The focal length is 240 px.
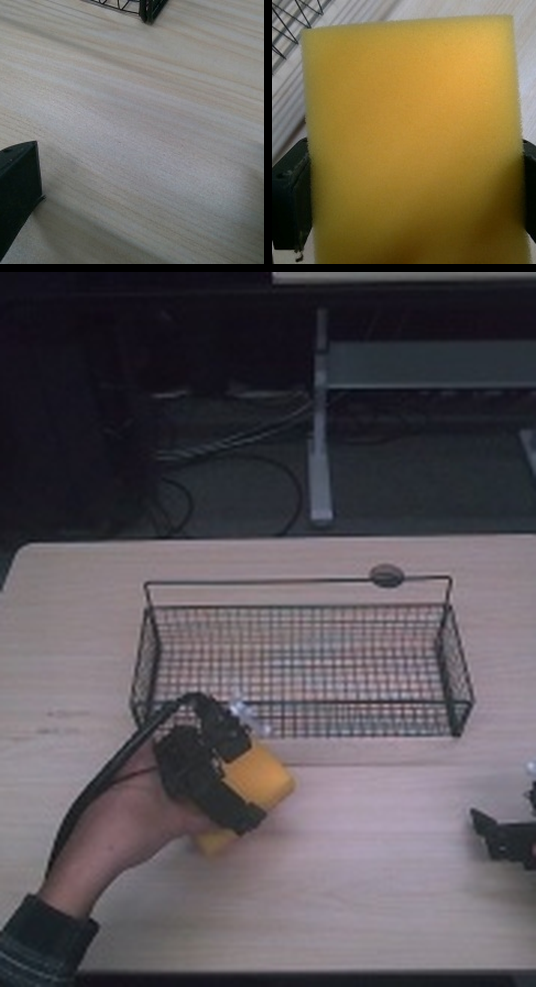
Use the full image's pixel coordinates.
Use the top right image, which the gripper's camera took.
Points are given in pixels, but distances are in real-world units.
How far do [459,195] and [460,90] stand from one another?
32 millimetres

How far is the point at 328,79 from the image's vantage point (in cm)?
7.2

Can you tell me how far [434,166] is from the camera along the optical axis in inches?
2.91

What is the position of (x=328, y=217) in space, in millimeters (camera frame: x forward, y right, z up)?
(76, -24, -28)

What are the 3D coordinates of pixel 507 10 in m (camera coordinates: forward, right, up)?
(0.173, 0.073, 0.086)

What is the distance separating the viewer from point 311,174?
77mm

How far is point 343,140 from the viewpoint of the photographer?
7.2cm

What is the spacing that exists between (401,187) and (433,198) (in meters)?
0.011

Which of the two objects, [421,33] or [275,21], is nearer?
[421,33]

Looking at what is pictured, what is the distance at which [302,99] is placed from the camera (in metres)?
0.154

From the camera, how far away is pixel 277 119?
5.95 inches

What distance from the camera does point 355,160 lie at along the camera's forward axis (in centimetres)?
7.3

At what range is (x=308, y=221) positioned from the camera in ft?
0.246

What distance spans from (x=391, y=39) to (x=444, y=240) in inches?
2.54

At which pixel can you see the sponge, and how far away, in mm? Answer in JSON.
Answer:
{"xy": [413, 143], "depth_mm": 73}

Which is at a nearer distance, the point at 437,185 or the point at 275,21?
the point at 437,185
